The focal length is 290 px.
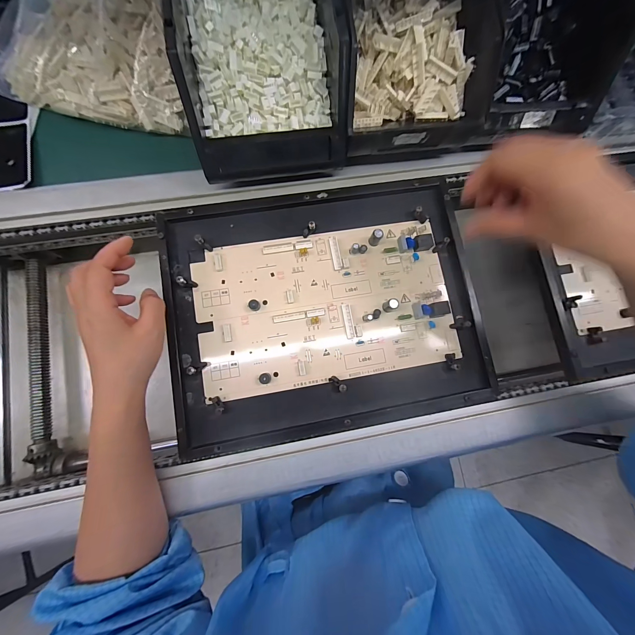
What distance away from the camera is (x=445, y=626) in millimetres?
169

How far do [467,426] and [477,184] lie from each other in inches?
9.50

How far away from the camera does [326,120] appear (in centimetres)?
30.5

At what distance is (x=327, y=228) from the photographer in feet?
1.143

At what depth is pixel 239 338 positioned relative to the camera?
322mm

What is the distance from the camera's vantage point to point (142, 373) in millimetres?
245

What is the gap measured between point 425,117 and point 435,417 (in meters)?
0.330

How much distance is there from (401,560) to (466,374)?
0.628 feet

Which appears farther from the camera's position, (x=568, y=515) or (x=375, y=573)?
(x=568, y=515)

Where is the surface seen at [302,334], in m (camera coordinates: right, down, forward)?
(-0.018, 0.020, 0.326)

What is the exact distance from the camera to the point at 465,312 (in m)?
0.338

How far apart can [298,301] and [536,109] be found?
1.147 feet

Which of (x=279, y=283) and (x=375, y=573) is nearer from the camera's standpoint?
(x=375, y=573)

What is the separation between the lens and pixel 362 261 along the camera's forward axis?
0.344 meters

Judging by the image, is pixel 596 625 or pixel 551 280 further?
pixel 551 280

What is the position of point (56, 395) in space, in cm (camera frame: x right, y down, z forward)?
(-34.6, 10.4, 38.1)

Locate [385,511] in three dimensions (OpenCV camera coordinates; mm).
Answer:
(71, 203, 300)

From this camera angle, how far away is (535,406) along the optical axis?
12.97 inches

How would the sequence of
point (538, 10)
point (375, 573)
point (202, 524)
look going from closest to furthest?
point (375, 573)
point (538, 10)
point (202, 524)

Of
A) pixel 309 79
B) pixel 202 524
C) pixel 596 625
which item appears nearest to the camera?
pixel 596 625

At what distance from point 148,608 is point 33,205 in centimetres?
41.1

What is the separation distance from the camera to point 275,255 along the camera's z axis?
33.8 cm

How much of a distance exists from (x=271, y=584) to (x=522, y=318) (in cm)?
48.1
